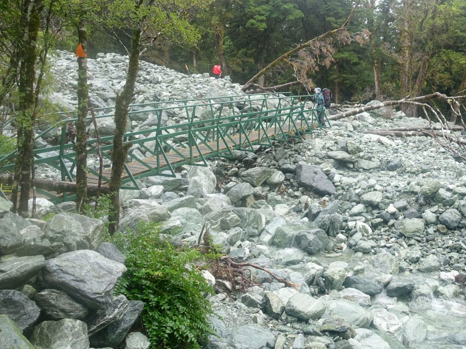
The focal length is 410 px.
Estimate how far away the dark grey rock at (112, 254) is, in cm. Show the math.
Opposite edges: (96, 247), (125, 260)
True size ≈ 28.6 cm
Size in pixels = sqrt((125 - 96)^2 + (260 - 247)^2) = 32 px
Distance = focal length * true size / size in pixels = 410 * 28.6 / 32 = 366.4 cm
